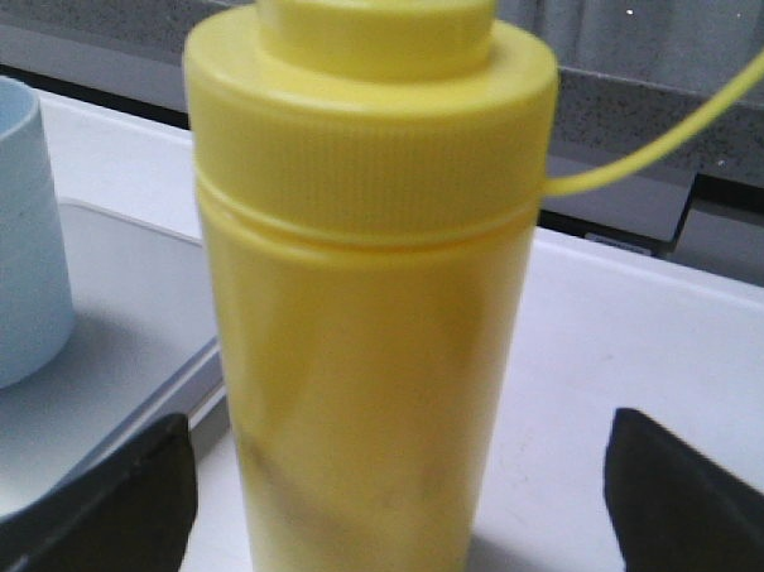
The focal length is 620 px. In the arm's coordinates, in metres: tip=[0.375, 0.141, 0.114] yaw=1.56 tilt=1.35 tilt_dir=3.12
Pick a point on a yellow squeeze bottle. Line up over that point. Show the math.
Yellow squeeze bottle: pixel (366, 328)
Where the gripper would land: (416, 459)
Gap right in the picture ≈ -0.009 m
Gap up in the picture ≈ 0.000 m
Picture right, in the arm's axes = (cos(yaw), sin(yaw)) = (cos(1.56), sin(1.56)) = (0.011, 1.000)
Picture up, in the arm's axes = (-sin(yaw), cos(yaw)) = (-1.000, 0.011)
Move = gap right × picture right + gap up × picture up = -0.009 × (0.011, 1.000) + 0.000 × (-1.000, 0.011) = (0.000, -0.009) m
New position = tip + move = (0.375, 0.141) + (0.000, -0.009) = (0.375, 0.132) m
Length of the move = √(0.000² + (-0.009)²) = 0.009 m
Lined up before moving (within 0.02 m)? 0.009 < 0.02, so yes
